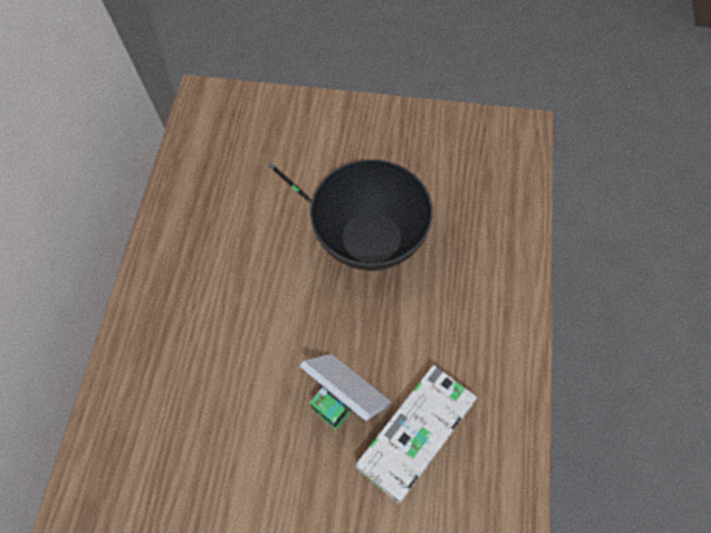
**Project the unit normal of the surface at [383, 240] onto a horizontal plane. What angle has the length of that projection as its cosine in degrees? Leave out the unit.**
90

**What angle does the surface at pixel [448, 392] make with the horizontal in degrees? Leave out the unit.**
0

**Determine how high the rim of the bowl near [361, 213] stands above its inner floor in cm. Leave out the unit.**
8.8

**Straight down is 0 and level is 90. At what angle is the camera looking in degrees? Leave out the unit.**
26

